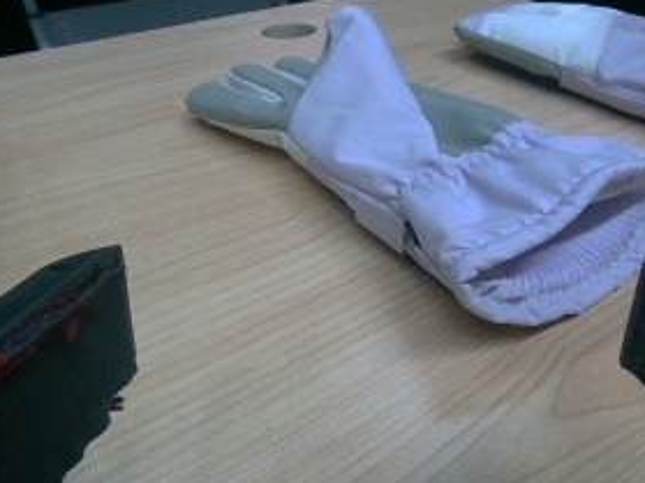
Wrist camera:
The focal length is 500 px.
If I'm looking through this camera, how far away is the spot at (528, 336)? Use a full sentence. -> In this image, the depth of the spot at (528, 336) is roughly 0.165 m.
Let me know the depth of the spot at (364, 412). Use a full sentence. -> From the look of it, the spot at (364, 412) is 0.144 m from the camera.
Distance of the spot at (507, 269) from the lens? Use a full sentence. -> In camera coordinates, the spot at (507, 269) has a depth of 0.161 m.
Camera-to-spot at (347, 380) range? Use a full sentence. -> In this image, the depth of the spot at (347, 380) is roughly 0.153 m.
